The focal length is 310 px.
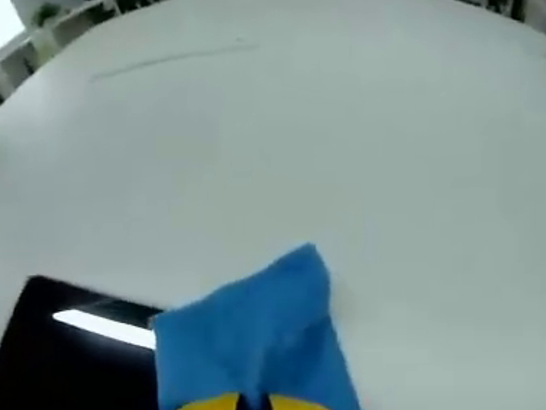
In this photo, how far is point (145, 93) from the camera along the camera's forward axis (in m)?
0.34

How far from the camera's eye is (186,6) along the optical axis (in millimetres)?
687

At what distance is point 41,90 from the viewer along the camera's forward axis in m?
0.50

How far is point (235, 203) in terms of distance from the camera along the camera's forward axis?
202 millimetres

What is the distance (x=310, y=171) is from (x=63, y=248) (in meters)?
0.20

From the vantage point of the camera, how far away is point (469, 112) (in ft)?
0.83

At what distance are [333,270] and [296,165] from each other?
8.5 cm

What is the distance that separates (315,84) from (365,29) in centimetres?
21.9

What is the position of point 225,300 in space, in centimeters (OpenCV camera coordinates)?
(-2.0, 4.1, 12.5)

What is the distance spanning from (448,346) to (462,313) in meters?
0.02

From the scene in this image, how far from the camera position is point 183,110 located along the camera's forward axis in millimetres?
290

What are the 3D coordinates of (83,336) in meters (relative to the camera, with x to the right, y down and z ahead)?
(-0.114, 0.076, 0.145)

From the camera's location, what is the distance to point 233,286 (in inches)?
5.02

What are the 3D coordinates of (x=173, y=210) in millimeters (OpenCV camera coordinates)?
(-69, 3, 205)

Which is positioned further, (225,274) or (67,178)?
(67,178)

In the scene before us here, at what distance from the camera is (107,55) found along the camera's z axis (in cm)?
51.3

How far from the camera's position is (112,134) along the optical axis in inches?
11.39

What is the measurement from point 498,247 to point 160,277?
0.723ft

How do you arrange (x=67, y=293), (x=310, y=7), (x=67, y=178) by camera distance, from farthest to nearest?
(x=310, y=7) → (x=67, y=178) → (x=67, y=293)

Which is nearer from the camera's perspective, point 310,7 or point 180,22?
point 310,7

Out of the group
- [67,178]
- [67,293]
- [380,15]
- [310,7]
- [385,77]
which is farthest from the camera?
[310,7]

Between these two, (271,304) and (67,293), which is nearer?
(271,304)

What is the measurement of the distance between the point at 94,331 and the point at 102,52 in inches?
25.29
